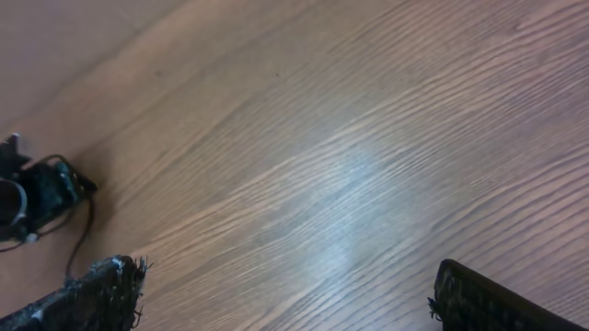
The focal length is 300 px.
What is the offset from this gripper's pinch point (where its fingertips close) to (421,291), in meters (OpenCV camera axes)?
(0.148, 0.111, 0.244)

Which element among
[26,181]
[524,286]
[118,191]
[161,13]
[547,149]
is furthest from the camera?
[161,13]

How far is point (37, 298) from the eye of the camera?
48.2 cm

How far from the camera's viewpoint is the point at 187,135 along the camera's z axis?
47.6 centimetres

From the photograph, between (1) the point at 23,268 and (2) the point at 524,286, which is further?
(1) the point at 23,268

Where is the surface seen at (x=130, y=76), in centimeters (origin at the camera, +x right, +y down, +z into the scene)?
(-29.5, -16.0, 54.2)

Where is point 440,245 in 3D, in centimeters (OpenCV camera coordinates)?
(17.2, 9.5, 34.5)

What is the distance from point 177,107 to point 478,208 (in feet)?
1.502

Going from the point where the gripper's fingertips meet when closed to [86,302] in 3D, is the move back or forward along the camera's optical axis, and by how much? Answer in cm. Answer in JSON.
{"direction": "back", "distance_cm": 2.7}

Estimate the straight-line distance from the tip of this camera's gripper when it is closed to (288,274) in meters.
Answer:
0.309

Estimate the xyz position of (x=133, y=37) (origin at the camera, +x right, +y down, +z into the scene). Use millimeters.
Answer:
(-299, -241, 561)

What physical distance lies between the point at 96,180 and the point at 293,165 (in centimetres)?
34.9

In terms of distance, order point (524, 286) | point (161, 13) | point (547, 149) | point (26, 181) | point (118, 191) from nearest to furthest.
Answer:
point (524, 286), point (547, 149), point (26, 181), point (118, 191), point (161, 13)

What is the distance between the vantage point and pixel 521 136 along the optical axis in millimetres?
348

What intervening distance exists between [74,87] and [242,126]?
1.252ft

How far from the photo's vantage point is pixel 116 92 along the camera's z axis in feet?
1.778

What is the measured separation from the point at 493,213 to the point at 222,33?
1.566ft

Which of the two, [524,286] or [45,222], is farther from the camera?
[45,222]

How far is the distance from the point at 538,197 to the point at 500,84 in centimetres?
14.3

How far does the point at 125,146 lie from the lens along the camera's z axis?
0.506 meters

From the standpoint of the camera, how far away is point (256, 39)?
0.484 metres

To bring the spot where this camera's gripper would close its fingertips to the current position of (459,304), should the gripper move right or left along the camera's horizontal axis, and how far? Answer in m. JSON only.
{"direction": "right", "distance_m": 0.046}

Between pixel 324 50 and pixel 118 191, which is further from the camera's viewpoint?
pixel 118 191

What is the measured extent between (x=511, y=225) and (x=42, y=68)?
0.771 m

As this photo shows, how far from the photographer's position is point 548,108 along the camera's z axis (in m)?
0.348

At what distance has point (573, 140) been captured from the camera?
1.093 ft

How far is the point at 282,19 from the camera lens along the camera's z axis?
1.573ft
